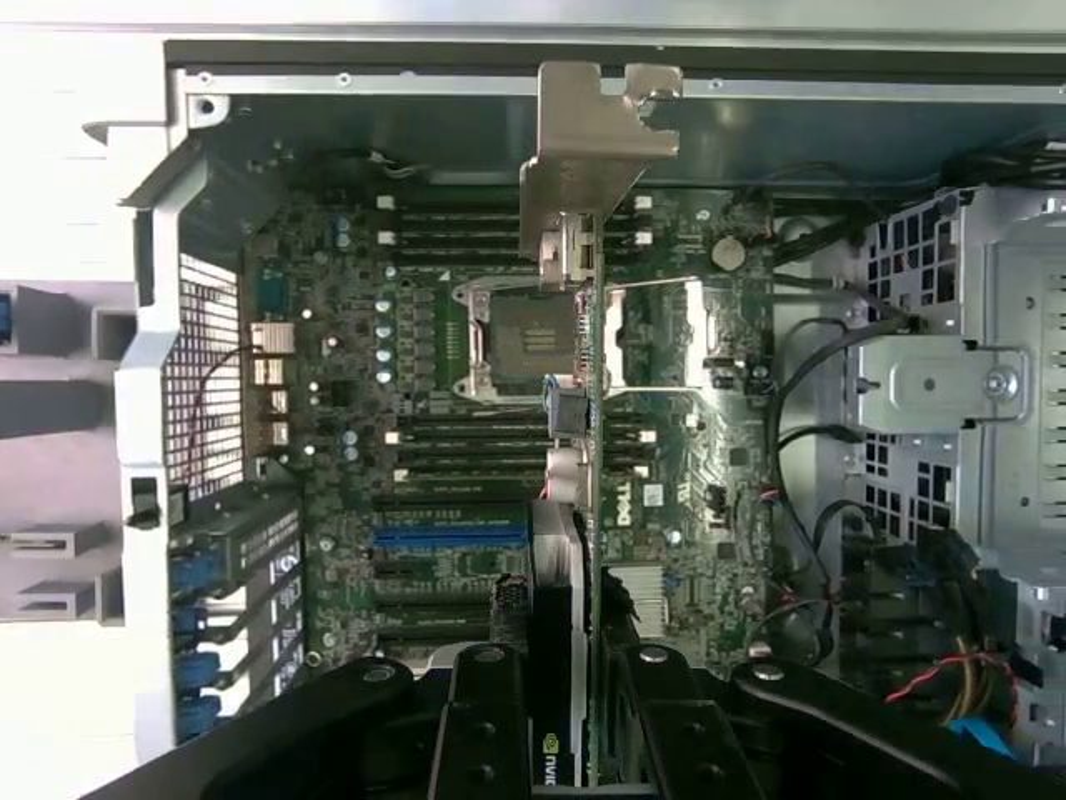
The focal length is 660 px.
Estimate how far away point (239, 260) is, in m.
0.350
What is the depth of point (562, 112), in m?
0.112
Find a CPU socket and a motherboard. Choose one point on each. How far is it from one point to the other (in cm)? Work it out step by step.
CPU socket: at (523, 325), depth ≈ 39.0 cm
Motherboard: at (408, 337), depth ≈ 38.9 cm
Offset in the image plane ≈ 6.8 cm
Depth offset = 39.0 - 38.9 = 0.1 cm
Distance = √(offset in the image plane² + depth offset²) = √(6.8² + 0.1²) = 6.8 cm
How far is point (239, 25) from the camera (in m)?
0.394
